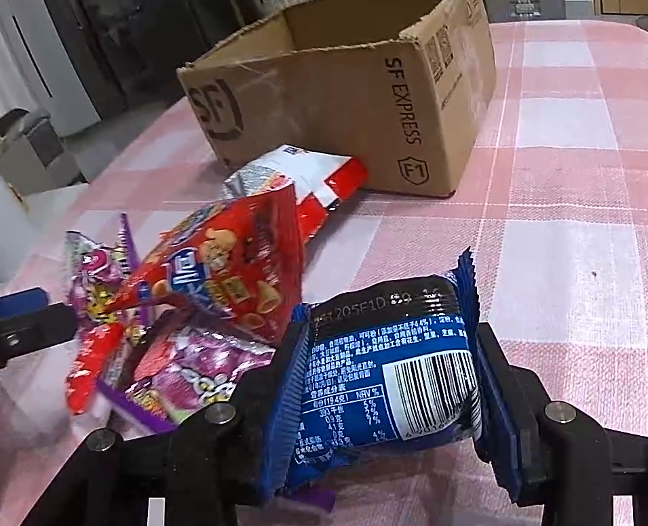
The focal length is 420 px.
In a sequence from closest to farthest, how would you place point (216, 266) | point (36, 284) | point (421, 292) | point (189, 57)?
1. point (421, 292)
2. point (216, 266)
3. point (36, 284)
4. point (189, 57)

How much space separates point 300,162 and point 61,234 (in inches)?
15.24

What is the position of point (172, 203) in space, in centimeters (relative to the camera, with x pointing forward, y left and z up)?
(38.9, 15.1, 5.5)

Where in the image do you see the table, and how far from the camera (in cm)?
[606, 184], 21.3 cm

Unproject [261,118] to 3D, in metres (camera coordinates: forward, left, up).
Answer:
(0.284, 0.047, 0.101)

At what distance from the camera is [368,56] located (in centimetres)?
20.1

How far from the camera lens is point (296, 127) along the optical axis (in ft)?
0.89

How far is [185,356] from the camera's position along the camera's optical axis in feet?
0.59

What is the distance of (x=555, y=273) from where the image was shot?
0.19 meters

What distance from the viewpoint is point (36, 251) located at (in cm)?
45.9

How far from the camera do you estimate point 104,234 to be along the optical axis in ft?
1.32

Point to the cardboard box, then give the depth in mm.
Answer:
(362,103), 228 mm

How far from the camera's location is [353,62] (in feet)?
0.68

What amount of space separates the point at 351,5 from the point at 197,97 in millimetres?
174

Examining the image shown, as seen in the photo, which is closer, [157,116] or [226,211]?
[226,211]

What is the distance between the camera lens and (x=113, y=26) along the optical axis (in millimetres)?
2338

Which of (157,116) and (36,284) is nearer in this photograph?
(36,284)

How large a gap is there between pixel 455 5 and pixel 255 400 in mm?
263

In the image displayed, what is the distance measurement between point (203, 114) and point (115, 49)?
2985mm
